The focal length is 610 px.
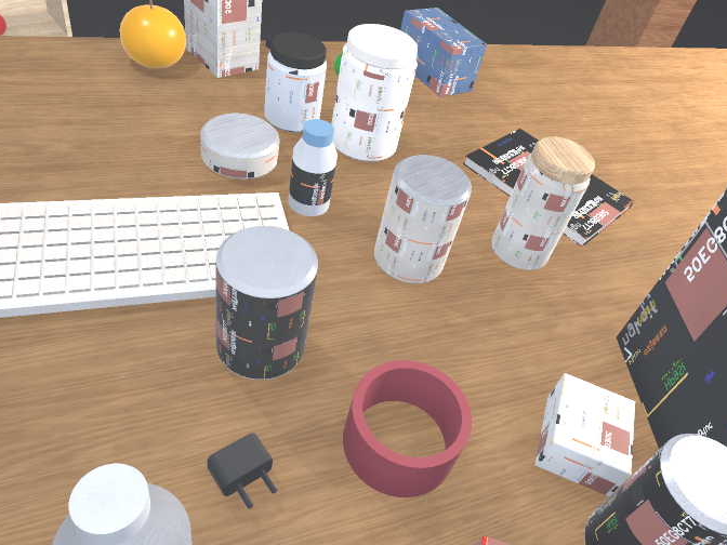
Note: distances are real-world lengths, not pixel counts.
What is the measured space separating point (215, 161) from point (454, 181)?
26.8 cm

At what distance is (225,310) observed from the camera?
45.6 centimetres

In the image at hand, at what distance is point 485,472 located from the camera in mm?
480

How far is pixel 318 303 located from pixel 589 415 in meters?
0.257

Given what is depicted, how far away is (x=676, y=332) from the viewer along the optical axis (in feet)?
1.685

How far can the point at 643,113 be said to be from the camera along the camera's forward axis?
973mm

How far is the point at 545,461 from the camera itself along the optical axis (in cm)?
48.2

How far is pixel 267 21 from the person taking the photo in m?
2.401

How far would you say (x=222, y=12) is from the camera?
2.487 feet

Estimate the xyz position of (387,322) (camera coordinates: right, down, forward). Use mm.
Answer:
(23, 47, 571)

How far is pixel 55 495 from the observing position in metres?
0.418

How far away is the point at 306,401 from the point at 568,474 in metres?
0.219

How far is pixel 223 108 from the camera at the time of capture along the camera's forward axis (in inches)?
30.32

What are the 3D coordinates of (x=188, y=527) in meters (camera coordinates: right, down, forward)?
(-0.085, 0.124, 0.302)

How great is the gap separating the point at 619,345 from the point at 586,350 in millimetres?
39

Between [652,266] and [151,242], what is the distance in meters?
0.549

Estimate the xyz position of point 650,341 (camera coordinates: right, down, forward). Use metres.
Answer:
(0.265, 0.063, 0.549)
